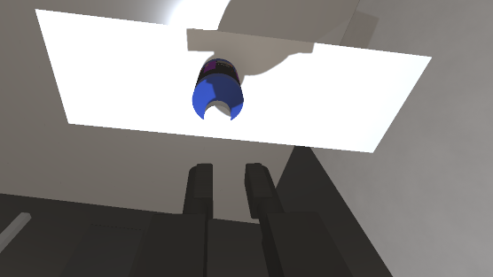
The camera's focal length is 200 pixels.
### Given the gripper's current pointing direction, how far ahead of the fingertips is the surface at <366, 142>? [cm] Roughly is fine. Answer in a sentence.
The remaining forward travel before the fingers are even with the surface at <366, 142> is 24 cm.

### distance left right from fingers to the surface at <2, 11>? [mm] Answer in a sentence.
The side-to-side move that centers the gripper on the surface at <2, 11> is 326 mm to the left.

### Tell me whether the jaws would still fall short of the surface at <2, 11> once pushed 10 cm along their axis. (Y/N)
Y

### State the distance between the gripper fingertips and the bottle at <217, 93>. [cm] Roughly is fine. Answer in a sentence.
Distance from the claw tips to the bottle at <217, 93> is estimated at 13 cm.

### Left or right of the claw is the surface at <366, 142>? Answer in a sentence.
The side of the gripper that the surface at <366, 142> is on is the right.

